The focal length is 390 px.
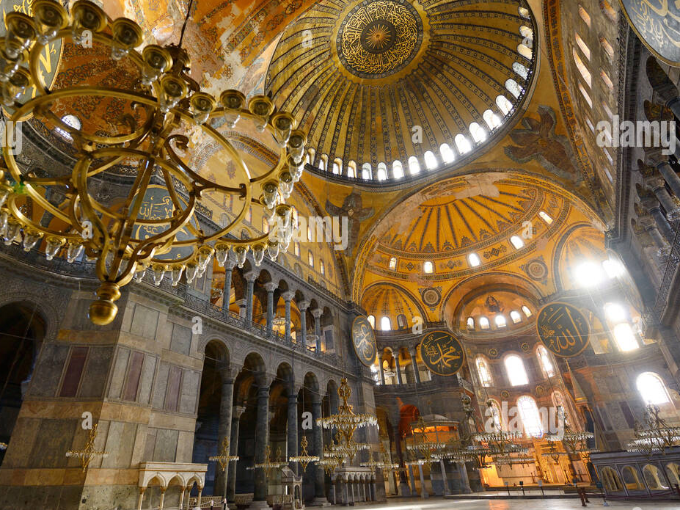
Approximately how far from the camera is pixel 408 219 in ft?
70.9

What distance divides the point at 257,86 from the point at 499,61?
11.3 meters

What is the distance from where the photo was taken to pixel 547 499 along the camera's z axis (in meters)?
11.7

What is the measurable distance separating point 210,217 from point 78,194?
919 cm

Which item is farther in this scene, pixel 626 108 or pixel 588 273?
pixel 588 273

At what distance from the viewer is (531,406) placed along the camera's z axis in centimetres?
2200

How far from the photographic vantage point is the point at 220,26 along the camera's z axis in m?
10.3

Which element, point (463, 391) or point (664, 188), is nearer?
point (664, 188)

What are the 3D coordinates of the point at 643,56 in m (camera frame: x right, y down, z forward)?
(5.34, -3.50, 7.43)

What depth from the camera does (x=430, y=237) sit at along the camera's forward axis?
22.8 m

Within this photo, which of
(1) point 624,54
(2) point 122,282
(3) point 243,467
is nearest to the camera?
(2) point 122,282

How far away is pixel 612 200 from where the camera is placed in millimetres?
14064

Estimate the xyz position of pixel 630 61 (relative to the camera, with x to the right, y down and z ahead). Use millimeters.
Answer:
(5325, -3575, 7733)

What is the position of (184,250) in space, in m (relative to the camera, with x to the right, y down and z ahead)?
(-4.29, -0.11, 10.22)

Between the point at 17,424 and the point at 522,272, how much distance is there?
22.0 m

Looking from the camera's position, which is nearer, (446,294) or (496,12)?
(496,12)

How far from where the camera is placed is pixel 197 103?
10.9 feet

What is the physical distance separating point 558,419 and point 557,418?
0.24ft

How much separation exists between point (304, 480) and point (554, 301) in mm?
13429

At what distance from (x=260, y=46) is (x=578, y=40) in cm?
838

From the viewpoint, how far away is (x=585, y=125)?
13.1 metres

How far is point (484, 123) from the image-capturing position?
18830 millimetres

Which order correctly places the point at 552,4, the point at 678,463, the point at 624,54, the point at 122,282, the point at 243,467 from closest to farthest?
the point at 122,282, the point at 624,54, the point at 678,463, the point at 552,4, the point at 243,467
